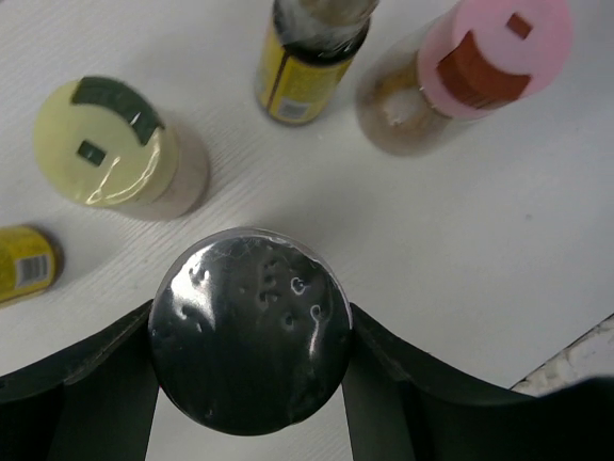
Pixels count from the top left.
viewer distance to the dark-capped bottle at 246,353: 111 mm
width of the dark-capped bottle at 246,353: 55 mm
